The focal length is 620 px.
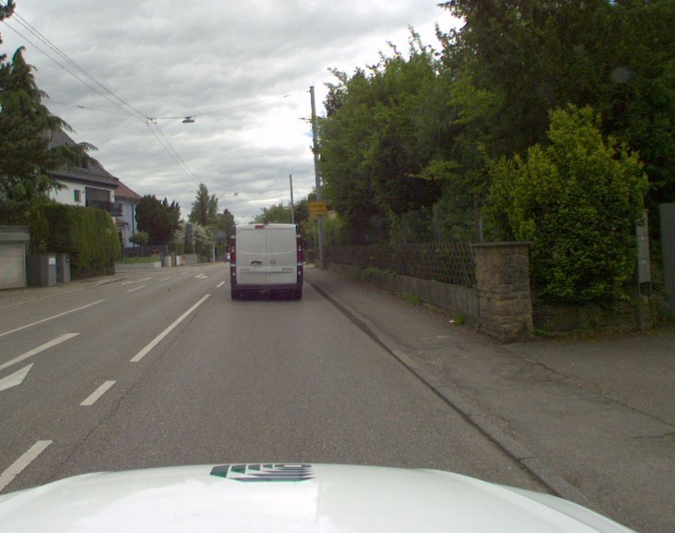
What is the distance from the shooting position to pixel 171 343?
898 cm

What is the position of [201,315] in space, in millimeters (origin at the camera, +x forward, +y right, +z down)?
(12167, -2734, 971)

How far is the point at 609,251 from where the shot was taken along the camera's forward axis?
8.69m

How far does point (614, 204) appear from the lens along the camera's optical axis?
8.60 m

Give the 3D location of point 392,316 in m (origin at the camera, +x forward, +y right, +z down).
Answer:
(11.03, 0.89, 0.84)

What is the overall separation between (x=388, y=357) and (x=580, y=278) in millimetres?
3139

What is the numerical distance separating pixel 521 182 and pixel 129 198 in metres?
62.4

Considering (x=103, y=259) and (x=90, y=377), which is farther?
(x=103, y=259)

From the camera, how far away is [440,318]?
10.5 metres

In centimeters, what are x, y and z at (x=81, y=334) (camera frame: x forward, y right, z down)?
(1000, -432, 114)

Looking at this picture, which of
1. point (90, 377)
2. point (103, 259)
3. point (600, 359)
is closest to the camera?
point (90, 377)

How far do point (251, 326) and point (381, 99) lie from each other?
33.6 feet

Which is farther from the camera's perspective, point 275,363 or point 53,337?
point 53,337

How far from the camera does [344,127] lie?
67.8 feet

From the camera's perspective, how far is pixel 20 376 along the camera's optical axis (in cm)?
683

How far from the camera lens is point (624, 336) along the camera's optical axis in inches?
338

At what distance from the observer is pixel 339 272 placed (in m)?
24.3

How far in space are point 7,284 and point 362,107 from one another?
54.3 feet

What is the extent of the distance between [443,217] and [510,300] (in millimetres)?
5399

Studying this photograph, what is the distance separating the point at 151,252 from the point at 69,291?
97.4 feet

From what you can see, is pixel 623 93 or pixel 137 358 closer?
pixel 137 358

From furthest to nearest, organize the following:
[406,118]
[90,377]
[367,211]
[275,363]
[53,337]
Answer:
[367,211]
[406,118]
[53,337]
[275,363]
[90,377]

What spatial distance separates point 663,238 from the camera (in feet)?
33.4
